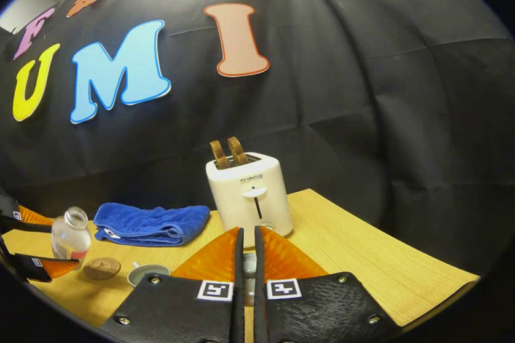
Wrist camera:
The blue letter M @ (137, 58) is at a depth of 0.450 m.
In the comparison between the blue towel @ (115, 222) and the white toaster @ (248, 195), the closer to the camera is the white toaster.
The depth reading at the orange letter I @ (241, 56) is 0.521 m.
